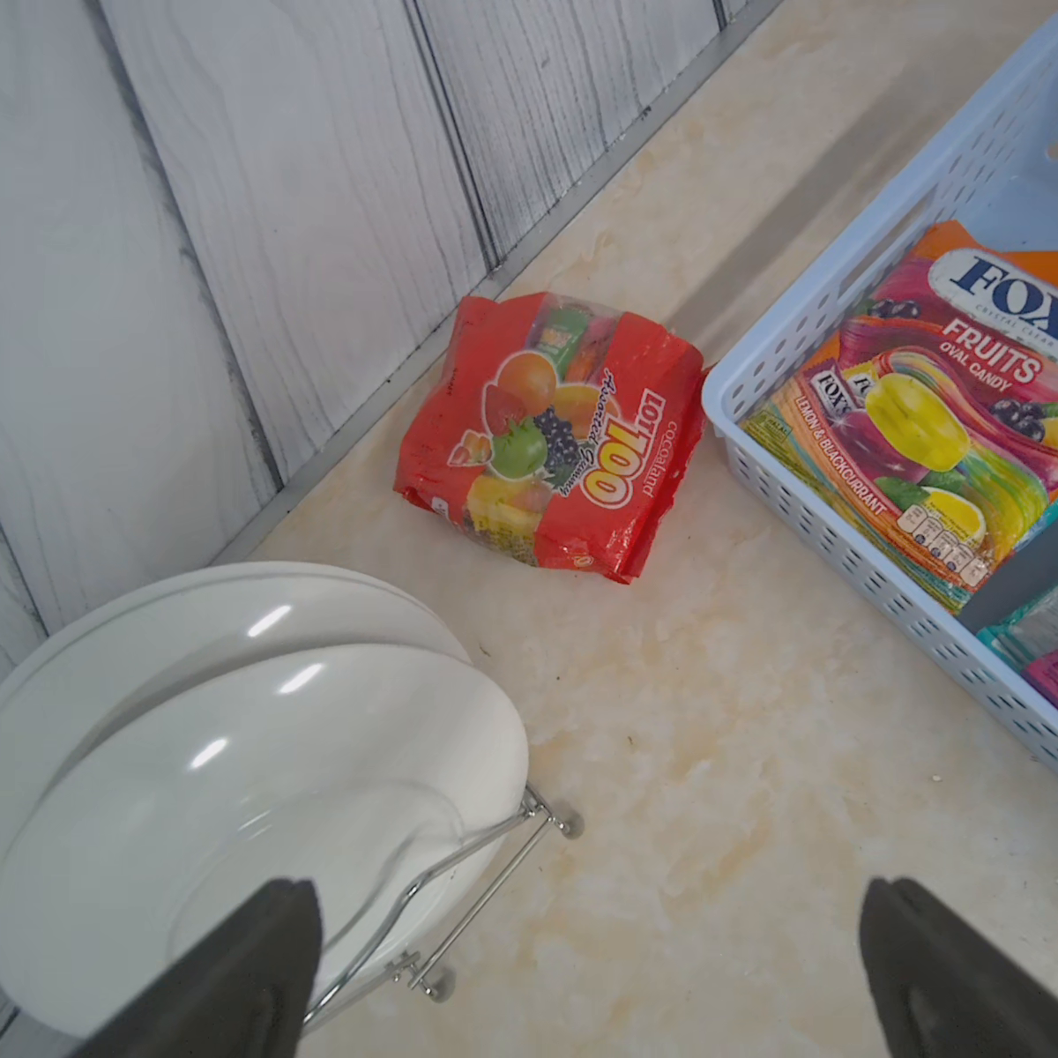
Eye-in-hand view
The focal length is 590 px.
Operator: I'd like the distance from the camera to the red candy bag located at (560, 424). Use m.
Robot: Its depth is about 0.333 m.
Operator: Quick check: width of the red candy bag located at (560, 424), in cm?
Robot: It's about 15.3 cm across.
